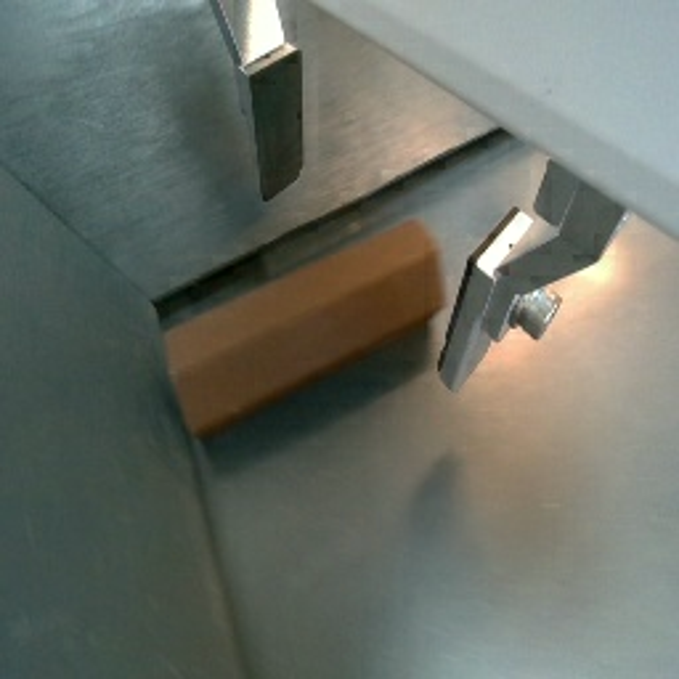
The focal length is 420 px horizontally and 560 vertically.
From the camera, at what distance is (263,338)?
139 mm

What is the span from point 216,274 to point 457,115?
14.1 centimetres

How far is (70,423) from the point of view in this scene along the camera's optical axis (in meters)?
0.115

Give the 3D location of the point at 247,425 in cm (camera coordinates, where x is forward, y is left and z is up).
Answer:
(15.5, 3.1, -2.3)

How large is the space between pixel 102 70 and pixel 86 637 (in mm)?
165

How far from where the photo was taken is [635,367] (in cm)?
15.6

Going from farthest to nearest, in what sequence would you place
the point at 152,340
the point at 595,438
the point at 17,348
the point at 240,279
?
the point at 240,279 > the point at 152,340 > the point at 595,438 > the point at 17,348

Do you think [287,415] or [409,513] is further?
[287,415]

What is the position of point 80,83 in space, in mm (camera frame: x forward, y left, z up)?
(171, 105, 81)

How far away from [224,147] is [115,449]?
112 millimetres

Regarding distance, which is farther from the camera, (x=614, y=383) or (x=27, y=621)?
(x=614, y=383)

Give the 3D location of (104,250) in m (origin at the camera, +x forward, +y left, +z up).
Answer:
(0.174, 0.096, 0.029)

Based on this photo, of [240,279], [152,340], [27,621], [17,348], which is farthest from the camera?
[240,279]

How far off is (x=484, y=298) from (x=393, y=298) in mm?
54

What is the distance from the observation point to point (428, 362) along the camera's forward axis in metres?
0.164

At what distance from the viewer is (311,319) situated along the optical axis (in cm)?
14.3

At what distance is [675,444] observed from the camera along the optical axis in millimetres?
139

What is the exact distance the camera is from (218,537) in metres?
0.134

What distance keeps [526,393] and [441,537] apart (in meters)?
0.055

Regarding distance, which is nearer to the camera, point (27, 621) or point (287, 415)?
point (27, 621)

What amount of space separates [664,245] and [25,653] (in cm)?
24.9

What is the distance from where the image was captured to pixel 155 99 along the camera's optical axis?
0.179 m

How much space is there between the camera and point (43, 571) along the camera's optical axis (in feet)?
0.292
